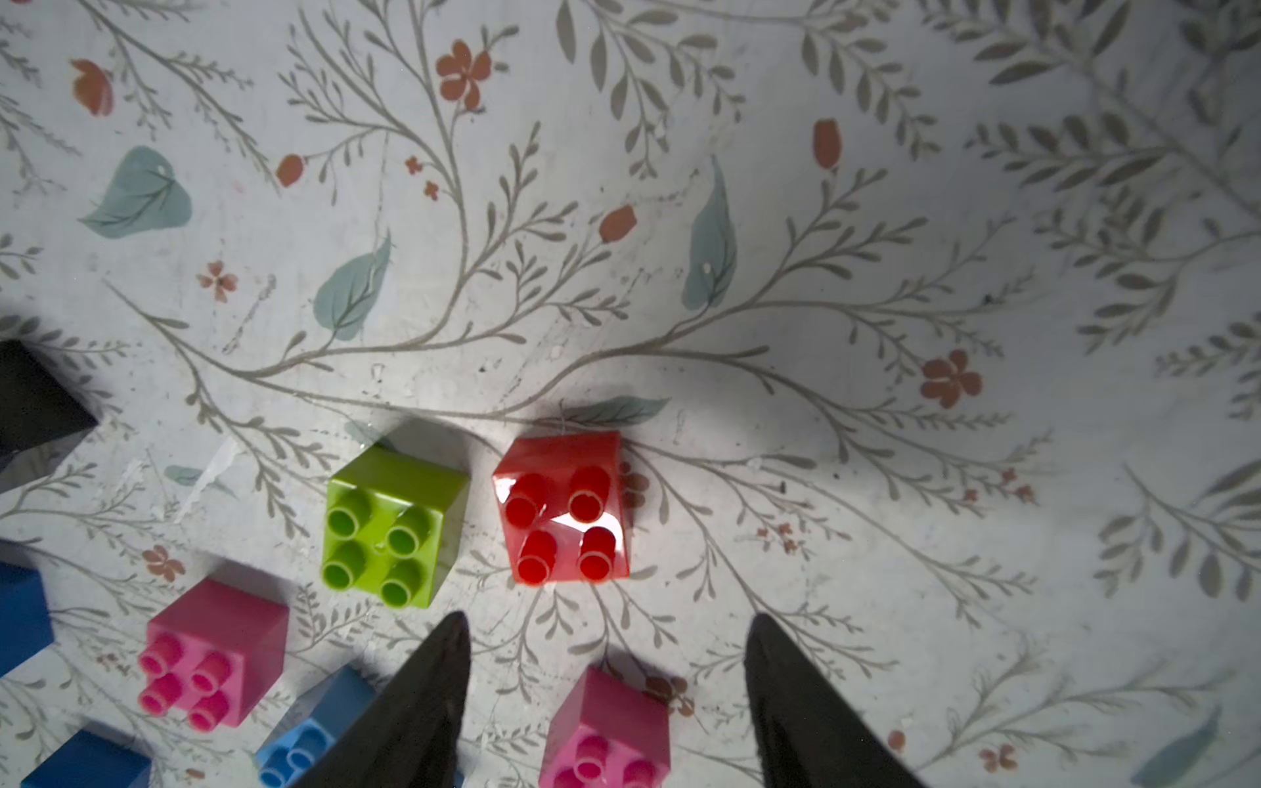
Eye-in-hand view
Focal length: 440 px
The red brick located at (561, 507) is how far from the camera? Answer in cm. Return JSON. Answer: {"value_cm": 11.2}
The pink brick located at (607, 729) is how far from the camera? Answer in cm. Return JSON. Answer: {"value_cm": 13.5}
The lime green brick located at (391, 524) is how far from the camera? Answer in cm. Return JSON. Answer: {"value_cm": 11.8}
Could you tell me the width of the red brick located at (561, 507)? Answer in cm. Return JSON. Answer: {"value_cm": 3.0}
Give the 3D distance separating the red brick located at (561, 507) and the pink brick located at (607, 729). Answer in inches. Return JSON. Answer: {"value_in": 2.9}
